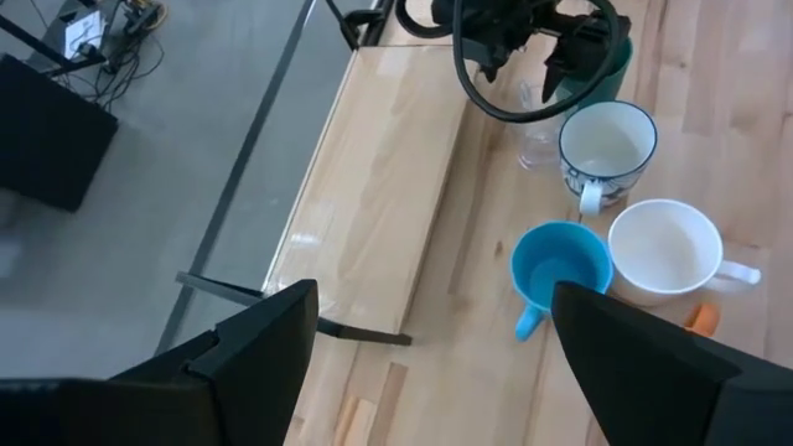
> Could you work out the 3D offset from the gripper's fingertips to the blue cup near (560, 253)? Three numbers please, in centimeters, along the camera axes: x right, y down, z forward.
(16.3, 1.0, 32.2)
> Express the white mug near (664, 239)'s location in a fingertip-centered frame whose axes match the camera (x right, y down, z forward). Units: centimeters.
(22.9, -0.7, 24.9)
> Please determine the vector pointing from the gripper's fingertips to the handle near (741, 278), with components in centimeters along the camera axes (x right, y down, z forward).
(27.4, 2.4, 22.0)
